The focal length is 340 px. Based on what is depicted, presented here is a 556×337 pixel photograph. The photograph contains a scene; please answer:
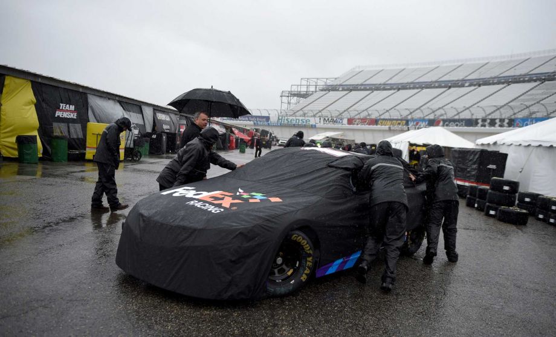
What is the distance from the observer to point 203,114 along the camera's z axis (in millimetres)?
5824

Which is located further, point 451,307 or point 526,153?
point 526,153

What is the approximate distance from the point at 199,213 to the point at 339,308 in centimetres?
149

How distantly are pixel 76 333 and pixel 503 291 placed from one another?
4.15 meters

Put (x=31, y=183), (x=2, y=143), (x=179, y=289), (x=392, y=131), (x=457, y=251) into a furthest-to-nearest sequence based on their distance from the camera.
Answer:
(x=392, y=131) > (x=2, y=143) > (x=31, y=183) > (x=457, y=251) > (x=179, y=289)

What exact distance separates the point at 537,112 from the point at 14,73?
34.8m

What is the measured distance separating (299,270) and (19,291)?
2.35m

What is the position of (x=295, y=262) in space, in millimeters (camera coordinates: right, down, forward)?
(160, 868, 3145)

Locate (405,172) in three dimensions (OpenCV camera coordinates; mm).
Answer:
(1787, 59, 4746)

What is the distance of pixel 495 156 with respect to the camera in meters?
11.2

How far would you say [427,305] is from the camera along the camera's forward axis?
10.8ft

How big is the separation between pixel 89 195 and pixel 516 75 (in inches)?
1922

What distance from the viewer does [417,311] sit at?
3131 millimetres

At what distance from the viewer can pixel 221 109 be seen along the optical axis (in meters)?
8.60

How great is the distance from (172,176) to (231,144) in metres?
28.4

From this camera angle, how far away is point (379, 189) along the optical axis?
3766mm

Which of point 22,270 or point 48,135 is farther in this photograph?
point 48,135

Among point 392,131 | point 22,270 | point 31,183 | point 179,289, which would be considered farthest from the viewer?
point 392,131

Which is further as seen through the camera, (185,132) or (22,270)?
(185,132)

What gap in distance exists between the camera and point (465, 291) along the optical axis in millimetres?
3715

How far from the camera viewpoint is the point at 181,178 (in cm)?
420

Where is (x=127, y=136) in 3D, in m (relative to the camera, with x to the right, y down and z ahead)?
(-6.61, -1.40, 14.88)

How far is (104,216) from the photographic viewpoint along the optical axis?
216 inches
